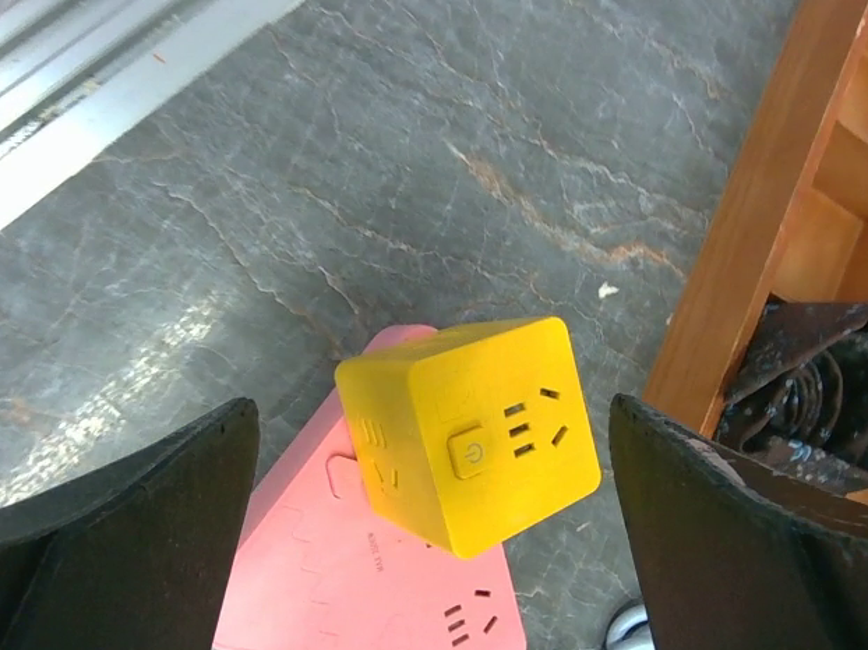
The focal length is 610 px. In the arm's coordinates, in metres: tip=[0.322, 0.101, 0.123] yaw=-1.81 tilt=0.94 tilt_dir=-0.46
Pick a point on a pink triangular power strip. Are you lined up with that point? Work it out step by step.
Pink triangular power strip: pixel (353, 599)
Going straight down, the gripper lands at: (414, 406)
Offset right in the picture ~ -0.009 m
Offset up in the picture ~ -0.073 m
Picture right, in the arm's axes = (cos(yaw), sin(yaw)) = (cos(-1.81), sin(-1.81)) = (-0.237, -0.972)
Picture up, in the arm's axes = (-sin(yaw), cos(yaw)) = (0.972, -0.237)
Move = offset right * picture right + offset up * picture up = -0.009 * (-0.237, -0.972) + (-0.073) * (0.972, -0.237) = (-0.069, 0.026) m
Target = tip + move = (0.322, 0.101) + (-0.069, 0.026) = (0.253, 0.127) m
Length of the move = sqrt((-0.069)**2 + 0.026**2) = 0.074 m
Lined up (within 0.02 m)? 0.074 >= 0.02, so no
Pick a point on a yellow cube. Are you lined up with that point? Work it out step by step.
Yellow cube: pixel (465, 405)
Going straight down, the gripper lands at: (414, 406)
Offset right in the picture ~ 0.016 m
Offset up in the picture ~ 0.000 m
Picture right, in the arm's axes = (cos(yaw), sin(yaw)) = (cos(-1.81), sin(-1.81)) = (-0.237, -0.972)
Picture up, in the arm's axes = (-sin(yaw), cos(yaw)) = (0.972, -0.237)
Move = offset right * picture right + offset up * picture up = 0.016 * (-0.237, -0.972) + 0.000 * (0.972, -0.237) = (-0.004, -0.016) m
Target = tip + move = (0.322, 0.101) + (-0.004, -0.016) = (0.318, 0.085) m
Length of the move = sqrt((-0.004)**2 + (-0.016)**2) = 0.016 m
Lined up (within 0.02 m)? 0.016 < 0.02, so yes
